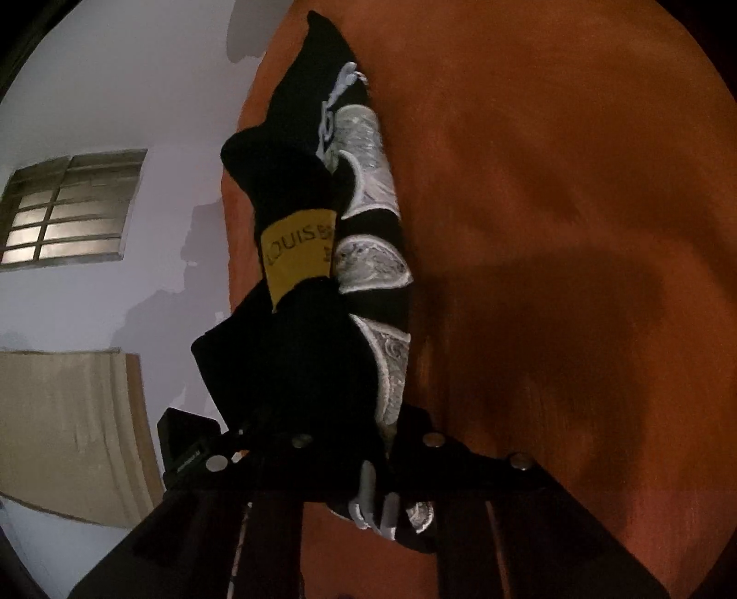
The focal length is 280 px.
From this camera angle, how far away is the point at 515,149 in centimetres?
11.5

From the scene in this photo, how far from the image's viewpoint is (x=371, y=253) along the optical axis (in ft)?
0.402

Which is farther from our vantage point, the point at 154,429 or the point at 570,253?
the point at 154,429

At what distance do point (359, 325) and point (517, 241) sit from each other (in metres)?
0.084

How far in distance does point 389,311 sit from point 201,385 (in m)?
0.913

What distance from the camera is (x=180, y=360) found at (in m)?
0.774

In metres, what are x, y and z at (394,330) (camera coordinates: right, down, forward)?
(0.010, 0.009, 0.115)

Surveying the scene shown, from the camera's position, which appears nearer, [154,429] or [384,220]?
[384,220]

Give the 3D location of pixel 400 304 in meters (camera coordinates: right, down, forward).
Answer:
(0.014, -0.002, 0.118)

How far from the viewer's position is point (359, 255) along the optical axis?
124mm

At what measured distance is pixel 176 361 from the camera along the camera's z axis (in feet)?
2.510

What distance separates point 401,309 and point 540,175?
95 millimetres

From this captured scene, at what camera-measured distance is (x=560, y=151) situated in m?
0.096

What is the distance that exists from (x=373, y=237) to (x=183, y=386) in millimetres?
926

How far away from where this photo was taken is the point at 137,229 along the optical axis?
0.760 meters

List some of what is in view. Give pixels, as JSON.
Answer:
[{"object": "yellow label", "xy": [300, 251]}, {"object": "orange cover", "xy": [553, 230]}, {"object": "barred window", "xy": [69, 212]}]

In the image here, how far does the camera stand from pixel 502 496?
0.210 feet
